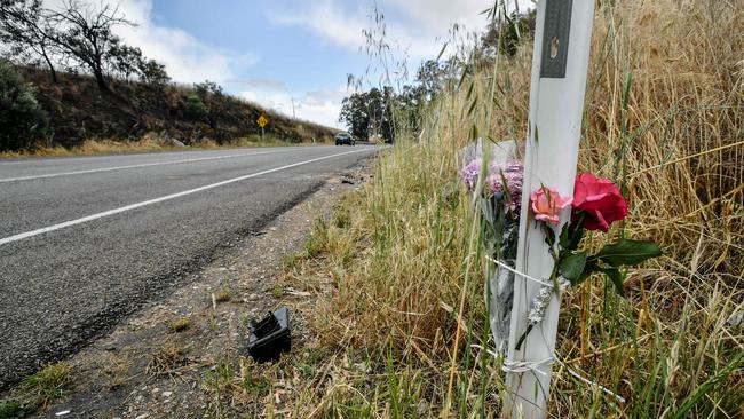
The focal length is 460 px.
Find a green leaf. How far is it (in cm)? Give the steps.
Pixel: (627, 252)
Opposite edges: (592, 257), (661, 250)
Apparent span = √((661 - 592)² + (257 - 250)²) = 69 px
Physical span ≈ 10.3 cm
Depth = focal length × physical span / apparent span = 460 × 10.3 / 69 = 68.7 cm
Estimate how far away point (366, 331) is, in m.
1.228
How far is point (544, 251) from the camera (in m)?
0.711
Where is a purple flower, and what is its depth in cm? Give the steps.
Pixel: (497, 179)
Opposite edges: (460, 171), (521, 186)
Apparent span = √((521 - 460)² + (186 - 171)²) = 63 px
Physical span ≈ 11.9 cm
Depth = focal length × physical span / apparent span = 460 × 11.9 / 63 = 86.9 cm
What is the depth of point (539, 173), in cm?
68.8
